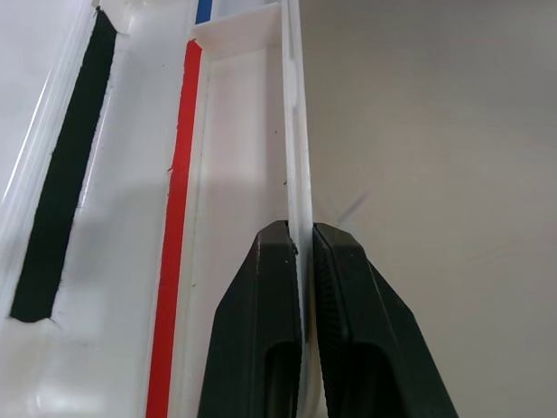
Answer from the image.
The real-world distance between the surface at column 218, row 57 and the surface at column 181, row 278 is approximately ten centimetres.
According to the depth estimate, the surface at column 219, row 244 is eleven centimetres from the camera.
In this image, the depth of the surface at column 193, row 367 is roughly ten centimetres.
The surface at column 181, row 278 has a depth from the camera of eleven centimetres.
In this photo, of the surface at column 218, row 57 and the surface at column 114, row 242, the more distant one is the surface at column 218, row 57.
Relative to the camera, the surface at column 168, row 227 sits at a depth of twelve centimetres.
